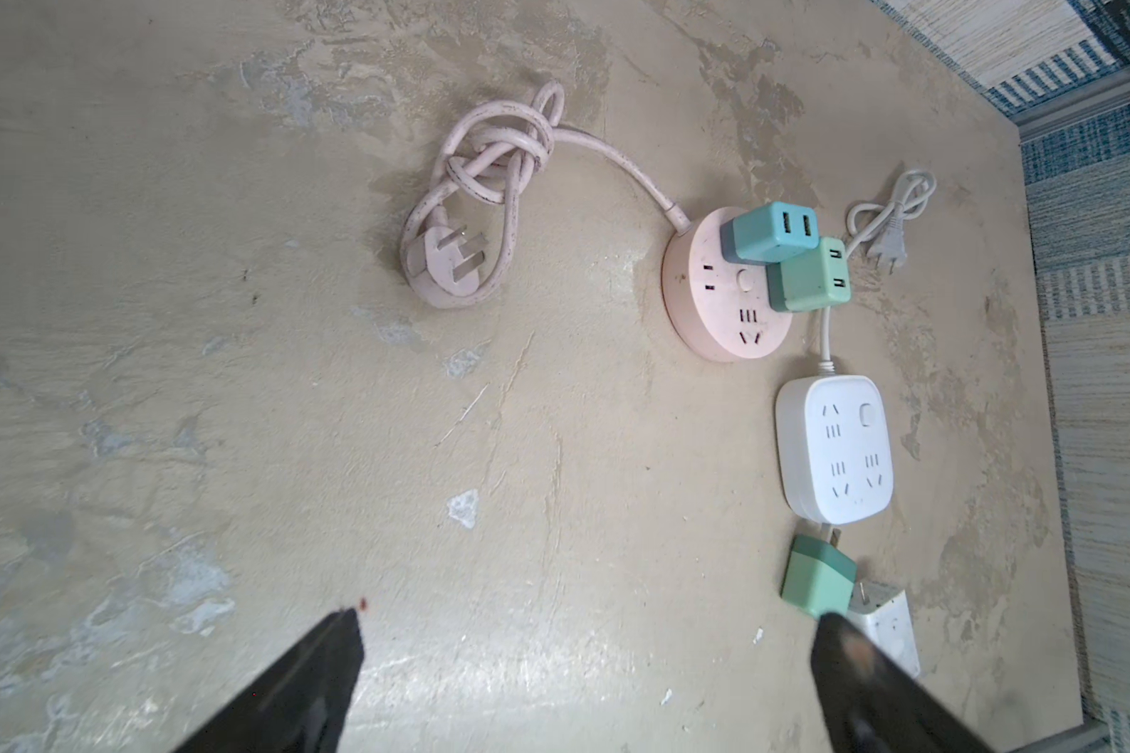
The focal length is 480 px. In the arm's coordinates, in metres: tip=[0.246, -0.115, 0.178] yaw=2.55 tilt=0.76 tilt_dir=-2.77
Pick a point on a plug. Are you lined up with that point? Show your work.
Plug: at (446, 259)
Spot straight below the gripper: (422, 463)
Error right in the image: about 0.002 m
Error up in the image: about 0.093 m
Image right, in the arm's axes = (cos(yaw), sin(yaw)) = (cos(2.55), sin(2.55)) = (-0.830, 0.558)
Image up, in the arm's axes = (-sin(yaw), cos(yaw)) = (-0.558, -0.830)
Move = error right * image right + error up * image up = 0.002 * (-0.830, 0.558) + 0.093 * (-0.558, -0.830) = (-0.054, -0.076) m
Goal = tip + move = (0.246, -0.115) + (-0.054, -0.076) = (0.192, -0.191) m
Distance to move = sqrt((-0.054)^2 + (-0.076)^2) = 0.093 m
Lined up (within 0.02 m)? 0.093 >= 0.02, so no
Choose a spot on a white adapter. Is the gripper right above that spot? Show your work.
White adapter: at (830, 410)
Spot straight below the gripper: (422, 463)
Error right in the image: about 0.282 m
Error up in the image: about 0.017 m
Image right, in the arm's axes = (cos(yaw), sin(yaw)) = (cos(2.55), sin(2.55)) = (-0.830, 0.558)
Image up, in the arm's axes = (-sin(yaw), cos(yaw)) = (-0.558, -0.830)
Move = error right * image right + error up * image up = 0.282 * (-0.830, 0.558) + 0.017 * (-0.558, -0.830) = (-0.244, 0.143) m
Goal = tip + move = (0.246, -0.115) + (-0.244, 0.143) = (0.002, 0.028) m
Distance to move = sqrt((-0.244)^2 + 0.143^2) = 0.283 m
Lined up (within 0.02 m)? 0.283 >= 0.02, so no
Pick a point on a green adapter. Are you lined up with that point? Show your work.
Green adapter: at (811, 280)
Spot straight below the gripper: (422, 463)
Error right in the image: about 0.227 m
Error up in the image: about 0.098 m
Image right, in the arm's axes = (cos(yaw), sin(yaw)) = (cos(2.55), sin(2.55)) = (-0.830, 0.558)
Image up, in the arm's axes = (-sin(yaw), cos(yaw)) = (-0.558, -0.830)
Move = error right * image right + error up * image up = 0.227 * (-0.830, 0.558) + 0.098 * (-0.558, -0.830) = (-0.243, 0.045) m
Goal = tip + move = (0.246, -0.115) + (-0.243, 0.045) = (0.003, -0.070) m
Distance to move = sqrt((-0.243)^2 + 0.045^2) = 0.247 m
Lined up (within 0.02 m)? 0.247 >= 0.02, so no
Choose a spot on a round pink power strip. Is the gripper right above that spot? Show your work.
Round pink power strip: at (725, 321)
Spot straight below the gripper: (422, 463)
Error right in the image: about 0.184 m
Error up in the image: about 0.074 m
Image right, in the arm's axes = (cos(yaw), sin(yaw)) = (cos(2.55), sin(2.55)) = (-0.830, 0.558)
Image up, in the arm's axes = (-sin(yaw), cos(yaw)) = (-0.558, -0.830)
Move = error right * image right + error up * image up = 0.184 * (-0.830, 0.558) + 0.074 * (-0.558, -0.830) = (-0.194, 0.041) m
Goal = tip + move = (0.246, -0.115) + (-0.194, 0.041) = (0.052, -0.074) m
Distance to move = sqrt((-0.194)^2 + 0.041^2) = 0.198 m
Lined up (within 0.02 m)? 0.198 >= 0.02, so no
